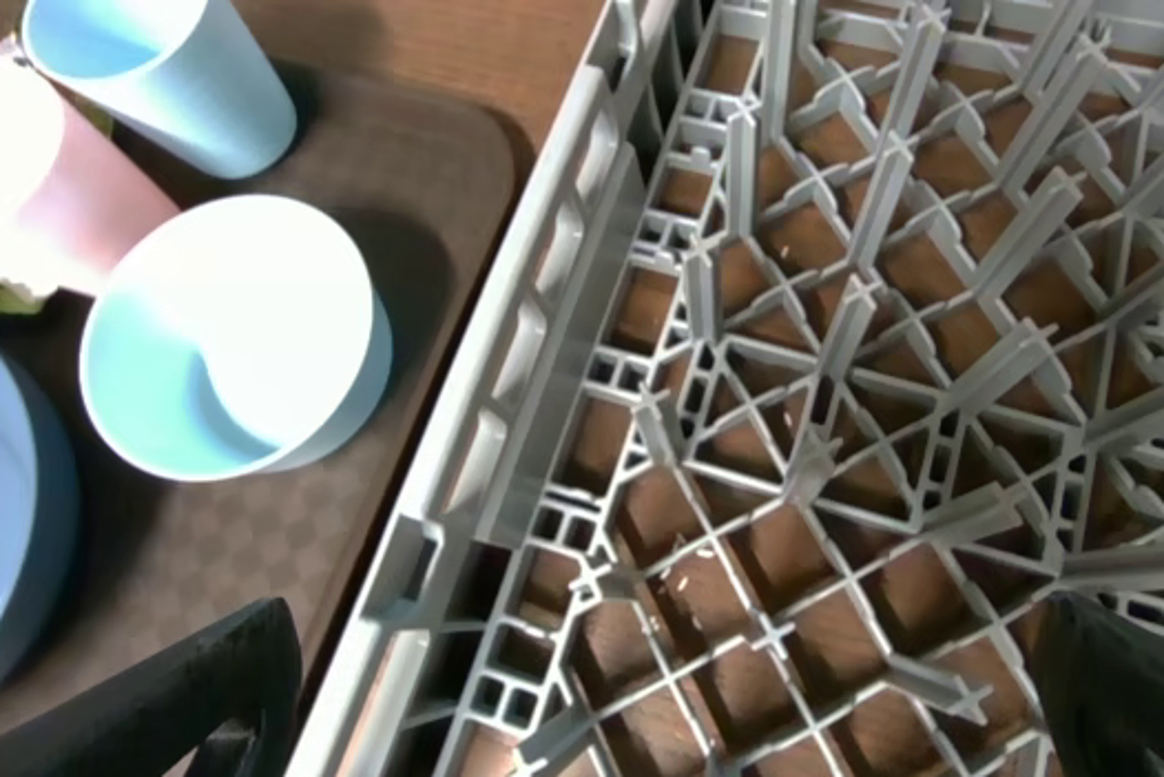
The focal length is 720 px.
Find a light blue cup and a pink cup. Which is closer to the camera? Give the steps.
Light blue cup: at (237, 335), depth ≈ 32.8 cm
Pink cup: at (69, 206), depth ≈ 27.7 cm
Compare the depths: 27.7 < 32.8
Answer: pink cup
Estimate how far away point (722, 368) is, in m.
0.294
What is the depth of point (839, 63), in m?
0.344
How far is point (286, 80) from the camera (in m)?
0.366
